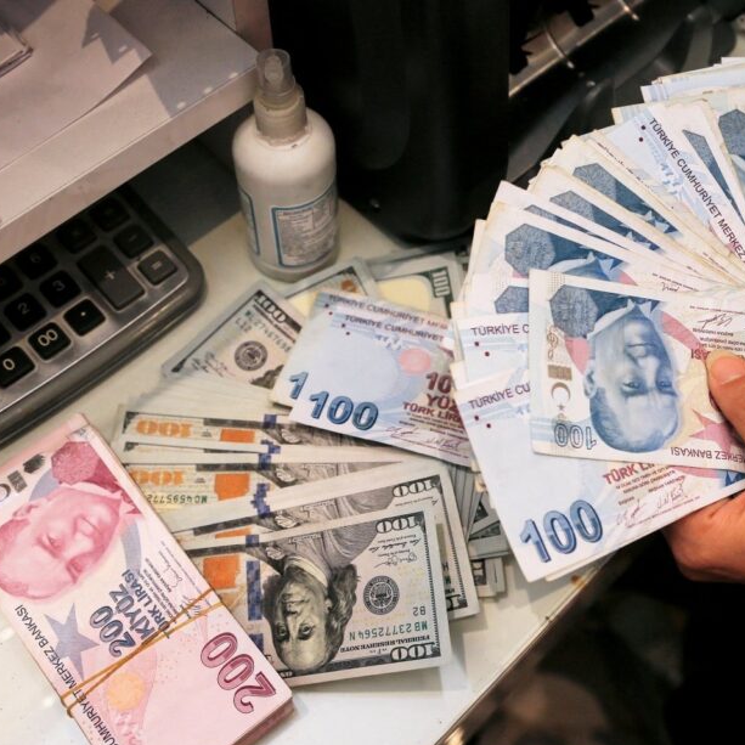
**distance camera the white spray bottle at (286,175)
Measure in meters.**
0.553 m

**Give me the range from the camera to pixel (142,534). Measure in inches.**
21.1 in

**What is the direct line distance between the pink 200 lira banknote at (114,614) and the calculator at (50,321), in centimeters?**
14.9 cm

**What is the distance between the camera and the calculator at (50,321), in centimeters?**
57.9 cm

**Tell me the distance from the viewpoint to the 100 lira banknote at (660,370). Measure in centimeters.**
54.7 cm

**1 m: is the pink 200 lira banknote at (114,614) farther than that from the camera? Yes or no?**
no

